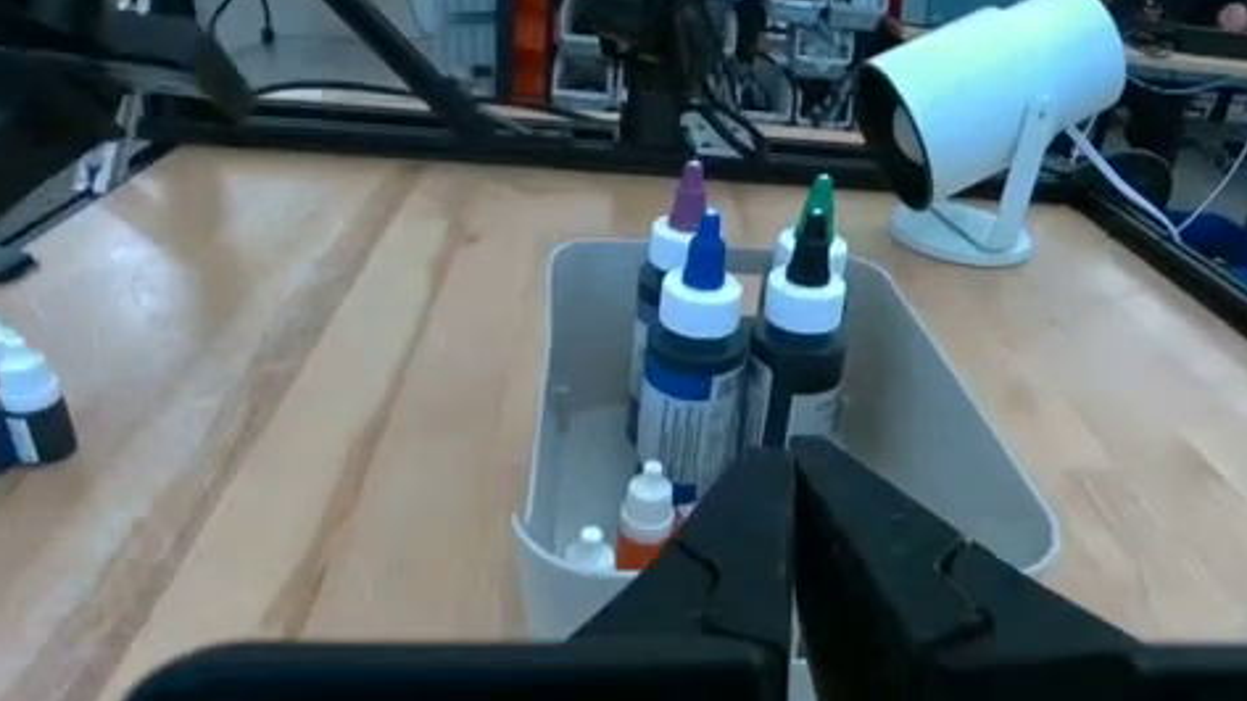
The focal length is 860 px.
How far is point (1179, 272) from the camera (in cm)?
60.2
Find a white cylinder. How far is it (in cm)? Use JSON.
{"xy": [950, 88], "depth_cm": 53.1}
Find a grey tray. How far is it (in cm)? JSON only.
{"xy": [916, 425], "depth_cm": 31.6}
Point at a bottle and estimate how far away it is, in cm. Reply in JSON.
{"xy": [697, 338], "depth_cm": 28.9}
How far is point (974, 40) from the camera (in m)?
0.540
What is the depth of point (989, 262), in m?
0.588
